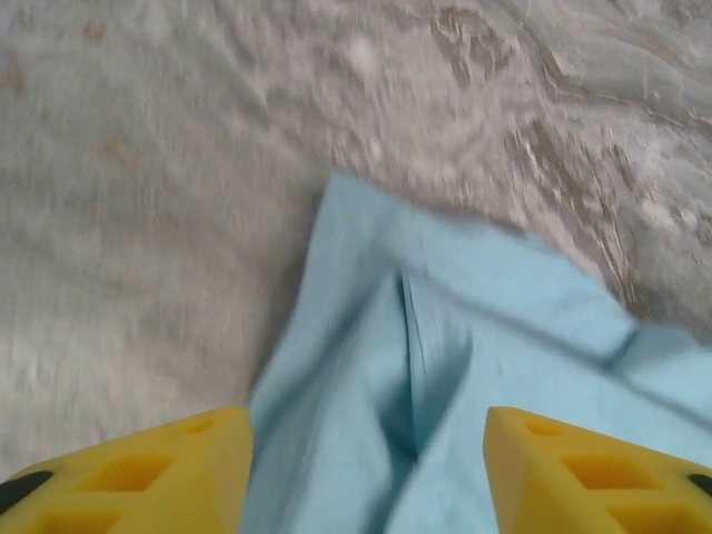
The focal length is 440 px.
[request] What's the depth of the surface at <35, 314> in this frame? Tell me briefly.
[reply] 0.142 metres or so.
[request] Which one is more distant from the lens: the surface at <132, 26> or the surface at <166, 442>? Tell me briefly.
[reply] The surface at <132, 26> lies farther out.
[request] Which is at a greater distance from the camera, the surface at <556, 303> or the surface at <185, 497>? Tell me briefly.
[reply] The surface at <556, 303> is the farther one.
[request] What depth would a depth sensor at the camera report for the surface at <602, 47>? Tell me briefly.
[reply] Depth: 0.281 metres.
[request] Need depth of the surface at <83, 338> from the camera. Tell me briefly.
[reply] It's about 0.146 metres away.
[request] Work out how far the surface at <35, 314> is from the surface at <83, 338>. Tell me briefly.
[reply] Approximately 0.017 metres.
